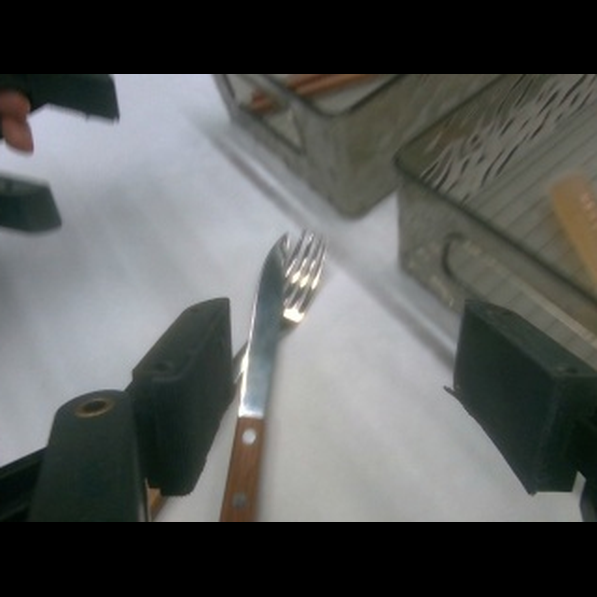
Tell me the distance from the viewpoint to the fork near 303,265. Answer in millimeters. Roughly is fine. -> 237
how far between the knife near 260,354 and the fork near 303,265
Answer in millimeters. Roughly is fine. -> 60
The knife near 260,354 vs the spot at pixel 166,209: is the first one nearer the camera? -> yes
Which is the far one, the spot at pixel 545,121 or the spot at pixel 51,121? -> spot at pixel 51,121
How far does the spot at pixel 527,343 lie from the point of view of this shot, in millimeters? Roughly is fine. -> 75
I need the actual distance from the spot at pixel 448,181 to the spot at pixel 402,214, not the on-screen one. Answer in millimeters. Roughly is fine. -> 41
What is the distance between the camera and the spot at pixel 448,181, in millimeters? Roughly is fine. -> 202
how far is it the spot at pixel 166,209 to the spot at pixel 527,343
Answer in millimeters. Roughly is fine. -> 258
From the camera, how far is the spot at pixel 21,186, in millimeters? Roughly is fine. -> 144
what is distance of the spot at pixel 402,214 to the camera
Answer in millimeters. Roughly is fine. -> 182
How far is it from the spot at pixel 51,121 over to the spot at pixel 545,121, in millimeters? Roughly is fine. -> 388
